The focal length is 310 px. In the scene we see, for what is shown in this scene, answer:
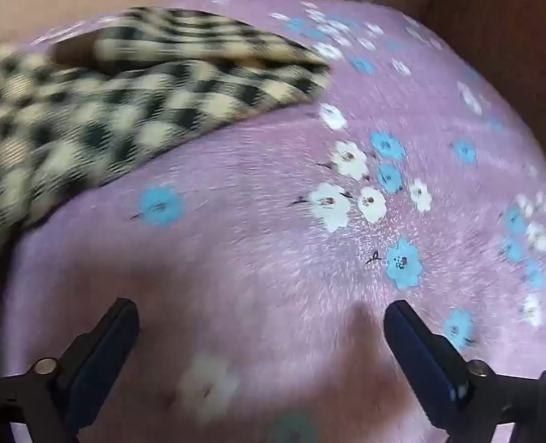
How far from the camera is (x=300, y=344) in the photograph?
111mm

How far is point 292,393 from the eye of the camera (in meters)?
0.101

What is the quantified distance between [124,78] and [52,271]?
114 mm

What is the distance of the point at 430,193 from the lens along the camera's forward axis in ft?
0.513

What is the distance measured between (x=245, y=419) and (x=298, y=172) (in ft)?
0.368

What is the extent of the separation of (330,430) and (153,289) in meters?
0.088

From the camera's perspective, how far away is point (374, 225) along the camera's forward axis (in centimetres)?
14.1

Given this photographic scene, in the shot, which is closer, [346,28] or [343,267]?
[343,267]

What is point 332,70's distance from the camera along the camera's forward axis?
0.201m

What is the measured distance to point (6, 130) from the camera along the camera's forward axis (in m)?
0.119

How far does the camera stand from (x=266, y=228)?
133mm

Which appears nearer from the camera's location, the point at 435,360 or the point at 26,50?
the point at 435,360

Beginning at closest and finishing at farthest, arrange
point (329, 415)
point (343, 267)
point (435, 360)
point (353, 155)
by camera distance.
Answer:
point (435, 360) < point (329, 415) < point (343, 267) < point (353, 155)

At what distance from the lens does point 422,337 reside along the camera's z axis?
0.083 m

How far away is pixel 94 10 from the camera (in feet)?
0.890

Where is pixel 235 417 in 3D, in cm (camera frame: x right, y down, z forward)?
(-1.3, 7.1, 9.4)

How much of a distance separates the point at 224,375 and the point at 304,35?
0.250 m

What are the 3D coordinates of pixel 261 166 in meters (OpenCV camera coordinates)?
(-0.006, -0.027, 0.149)

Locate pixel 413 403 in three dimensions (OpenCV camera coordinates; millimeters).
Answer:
(58, 75, 101)

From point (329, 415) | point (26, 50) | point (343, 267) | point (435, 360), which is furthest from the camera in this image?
point (26, 50)

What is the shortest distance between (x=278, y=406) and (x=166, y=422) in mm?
41

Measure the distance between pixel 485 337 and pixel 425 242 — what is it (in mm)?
60

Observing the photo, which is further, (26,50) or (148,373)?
(26,50)
